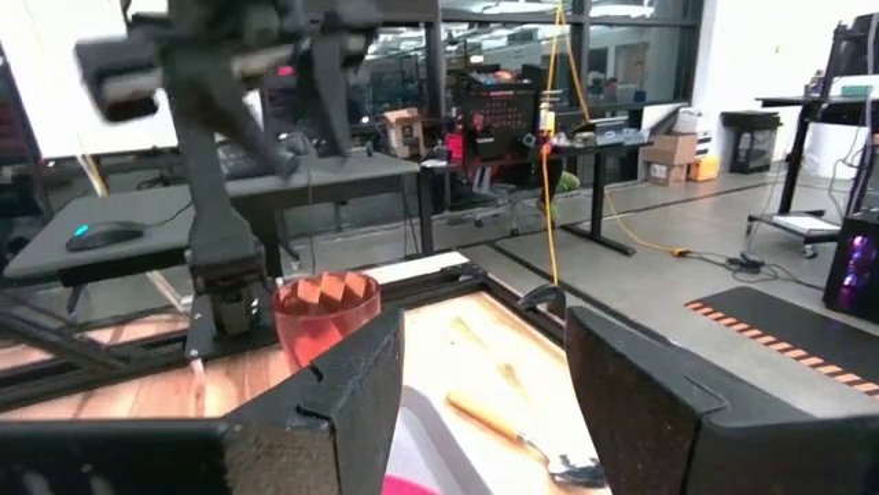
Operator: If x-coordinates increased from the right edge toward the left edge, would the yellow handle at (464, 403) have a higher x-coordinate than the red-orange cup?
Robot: no
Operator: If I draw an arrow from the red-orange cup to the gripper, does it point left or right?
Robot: right
